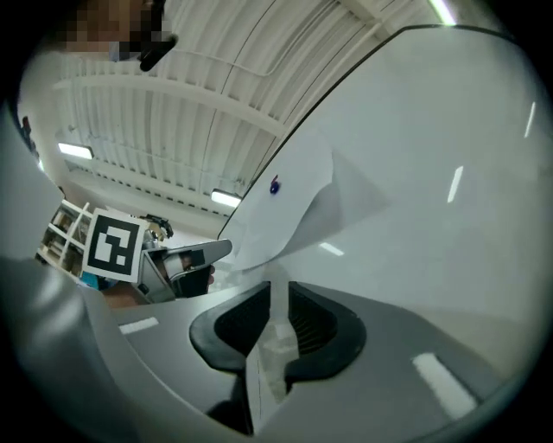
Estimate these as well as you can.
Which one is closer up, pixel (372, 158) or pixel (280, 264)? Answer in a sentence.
Comparing how far pixel (372, 158) and pixel (280, 264) are from the camera, the nearer is pixel (372, 158).
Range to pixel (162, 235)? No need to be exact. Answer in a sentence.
The z-distance from the camera to pixel (162, 235) is 1539 millimetres.
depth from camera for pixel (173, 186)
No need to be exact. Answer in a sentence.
The camera sees pixel (173, 186) at a depth of 1846 millimetres.
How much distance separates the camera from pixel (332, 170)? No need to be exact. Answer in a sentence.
Pixel (332, 170) appears at a camera distance of 152 millimetres.
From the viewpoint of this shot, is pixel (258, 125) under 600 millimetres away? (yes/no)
no
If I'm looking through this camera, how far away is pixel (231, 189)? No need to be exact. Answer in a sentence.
Pixel (231, 189) lies at roughly 2055 millimetres from the camera.
